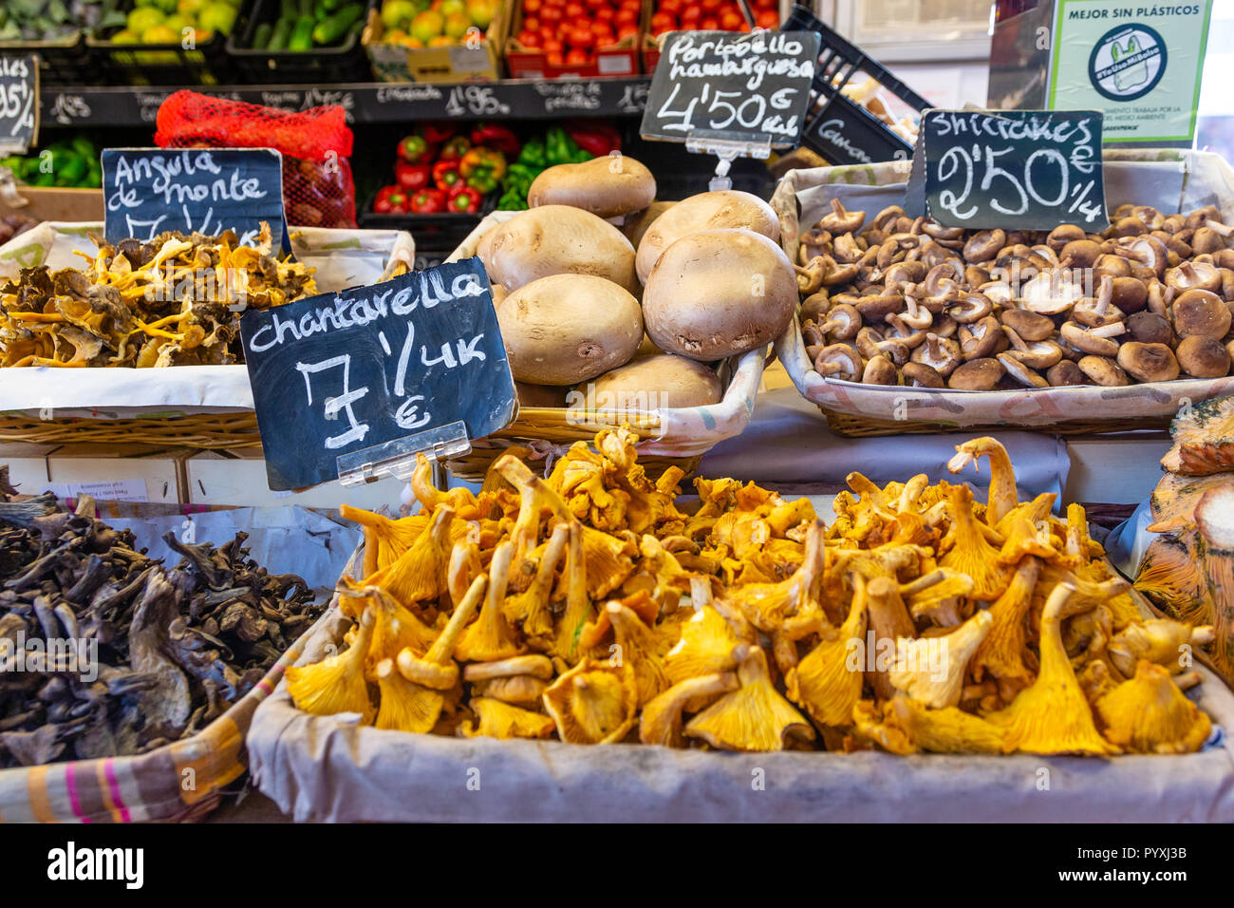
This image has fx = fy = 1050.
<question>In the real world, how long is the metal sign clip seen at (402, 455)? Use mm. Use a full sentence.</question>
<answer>From one end to the other, the metal sign clip seen at (402, 455) is roughly 86mm.</answer>
